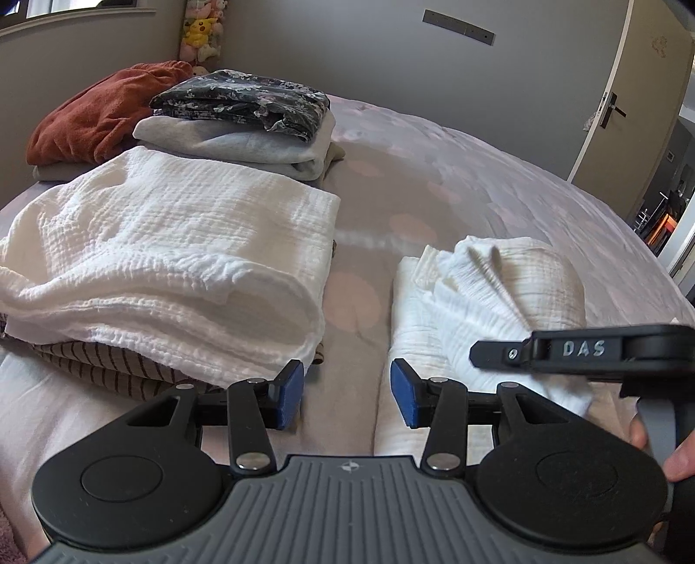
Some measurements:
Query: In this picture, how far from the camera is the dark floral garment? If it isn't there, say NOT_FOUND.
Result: I'd say 31.8 centimeters.
